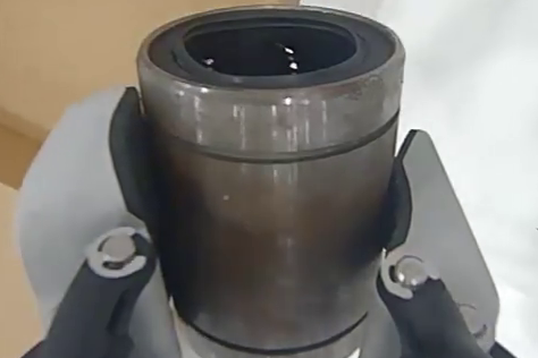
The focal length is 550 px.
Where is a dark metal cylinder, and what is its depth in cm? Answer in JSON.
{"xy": [268, 177], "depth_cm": 9.2}
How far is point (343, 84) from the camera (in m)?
0.090
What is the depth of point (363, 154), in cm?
9.8
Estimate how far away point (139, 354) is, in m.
0.086
